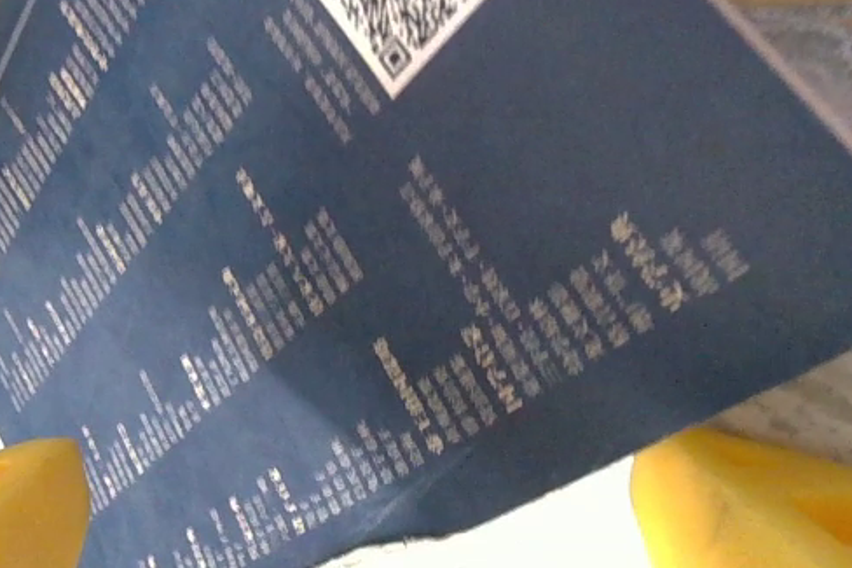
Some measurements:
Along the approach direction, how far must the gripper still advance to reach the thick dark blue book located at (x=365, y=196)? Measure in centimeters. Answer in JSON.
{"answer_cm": 2.0}
